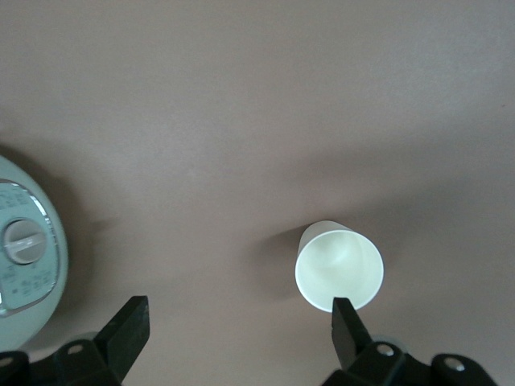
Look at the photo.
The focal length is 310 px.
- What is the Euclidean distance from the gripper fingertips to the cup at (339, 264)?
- Roughly 213 millimeters.
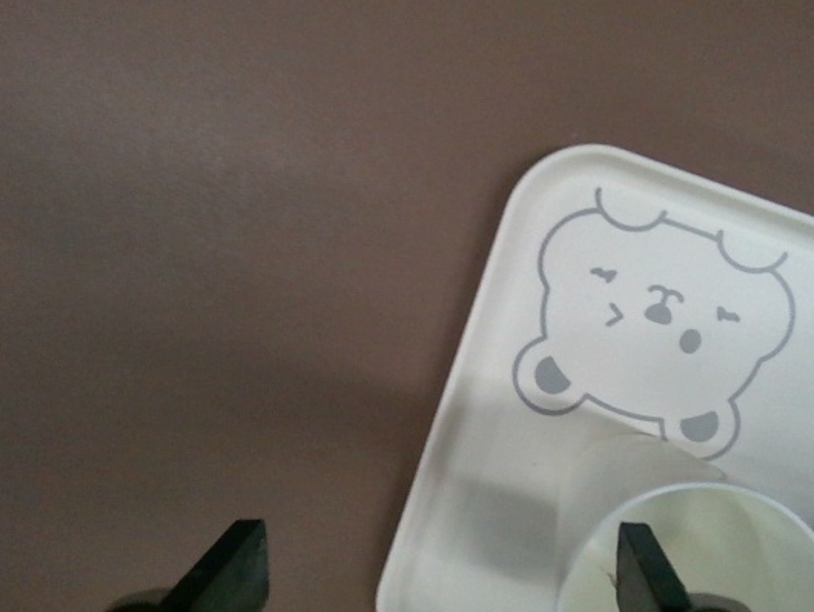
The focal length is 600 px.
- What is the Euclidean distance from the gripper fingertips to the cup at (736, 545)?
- Roughly 120 millimeters.
